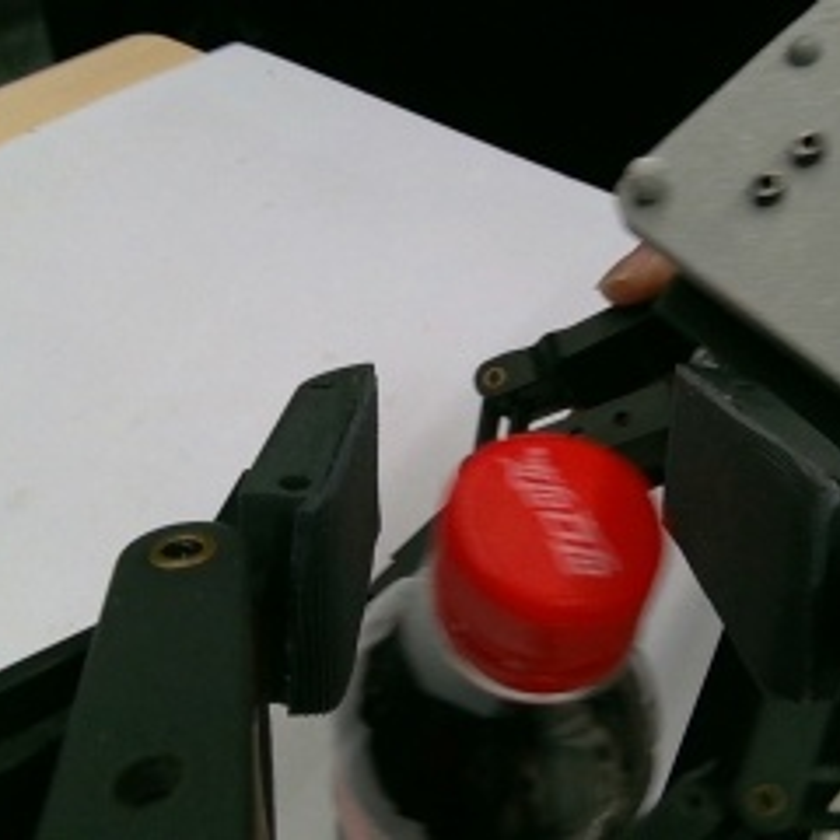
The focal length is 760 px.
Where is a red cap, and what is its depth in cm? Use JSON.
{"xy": [547, 526], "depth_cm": 9.8}
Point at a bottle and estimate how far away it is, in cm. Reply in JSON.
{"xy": [495, 722], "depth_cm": 11.2}
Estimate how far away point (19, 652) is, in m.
0.28
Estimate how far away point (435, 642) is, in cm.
11.2
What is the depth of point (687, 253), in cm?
9.9
